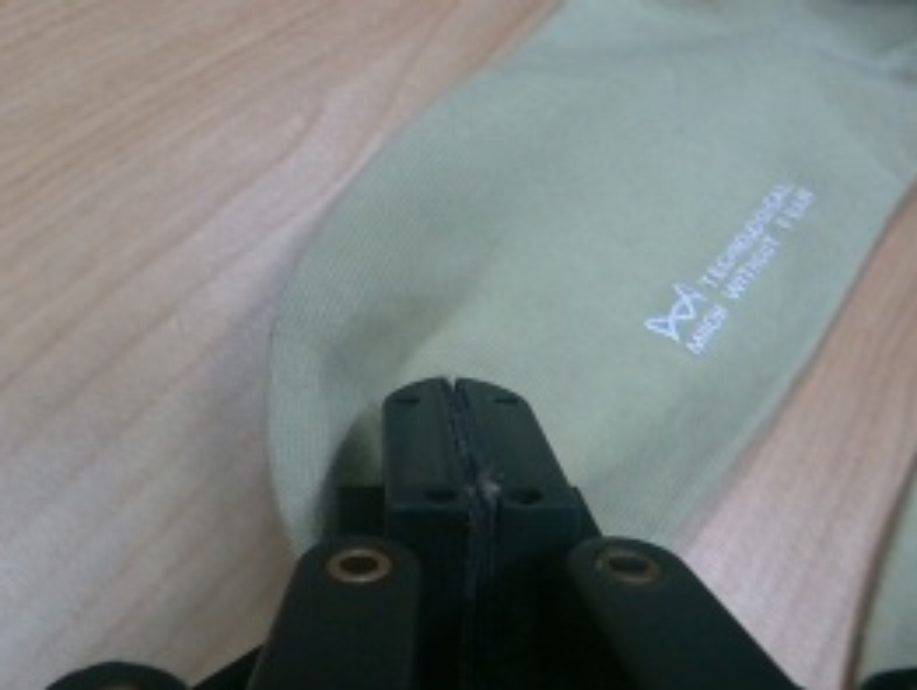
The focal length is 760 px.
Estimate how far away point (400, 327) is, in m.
0.104
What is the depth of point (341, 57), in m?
0.144
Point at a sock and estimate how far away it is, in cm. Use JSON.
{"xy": [593, 246], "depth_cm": 12.9}
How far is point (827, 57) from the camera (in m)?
0.156
